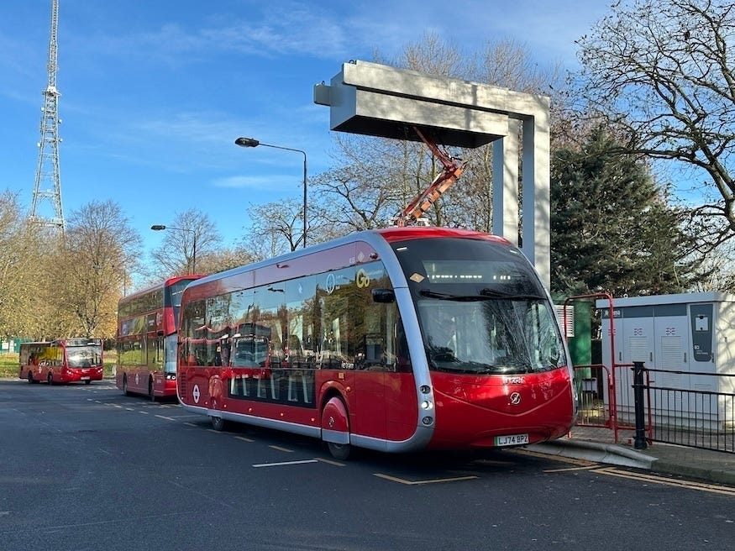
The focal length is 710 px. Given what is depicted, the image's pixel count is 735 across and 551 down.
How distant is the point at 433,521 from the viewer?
266 inches

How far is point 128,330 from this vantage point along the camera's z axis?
1137 inches

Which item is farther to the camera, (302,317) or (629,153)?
(629,153)

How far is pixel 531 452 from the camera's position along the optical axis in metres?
11.0

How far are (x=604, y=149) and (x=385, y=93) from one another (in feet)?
32.9

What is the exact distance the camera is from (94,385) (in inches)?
1607

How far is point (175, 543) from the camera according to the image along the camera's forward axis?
20.2ft

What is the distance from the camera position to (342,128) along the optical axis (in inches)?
540

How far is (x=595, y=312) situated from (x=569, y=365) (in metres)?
14.7

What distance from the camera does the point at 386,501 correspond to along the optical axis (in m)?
7.71

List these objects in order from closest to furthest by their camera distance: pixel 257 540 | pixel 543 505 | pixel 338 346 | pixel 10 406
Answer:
pixel 257 540 → pixel 543 505 → pixel 338 346 → pixel 10 406

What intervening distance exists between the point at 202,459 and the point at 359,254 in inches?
164

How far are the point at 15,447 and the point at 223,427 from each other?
14.2ft

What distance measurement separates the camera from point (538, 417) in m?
9.00

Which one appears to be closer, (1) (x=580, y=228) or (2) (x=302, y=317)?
(2) (x=302, y=317)

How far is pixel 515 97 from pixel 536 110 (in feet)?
1.75

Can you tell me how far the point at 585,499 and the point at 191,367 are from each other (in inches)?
466

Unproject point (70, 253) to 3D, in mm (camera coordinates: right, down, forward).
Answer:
(-23865, -1792, 56844)

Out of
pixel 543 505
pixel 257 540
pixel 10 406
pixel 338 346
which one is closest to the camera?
pixel 257 540

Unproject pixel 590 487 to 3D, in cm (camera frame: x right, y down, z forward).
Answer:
(260, 247, 823)

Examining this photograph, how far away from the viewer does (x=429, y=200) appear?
1453 centimetres

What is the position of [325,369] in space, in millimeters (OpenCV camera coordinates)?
(-657, 1465, 11047)
